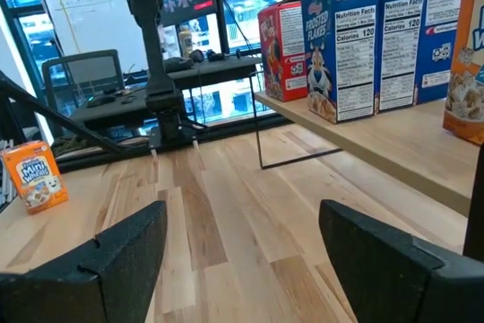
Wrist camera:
Q1. Before I go further, how long is the orange box located at (x=29, y=161)?
A1. 13 cm

Q2. Who is nearer to the camera, the blue cereal box located at (x=340, y=21) or the orange box located at (x=29, y=161)?
A2. the blue cereal box

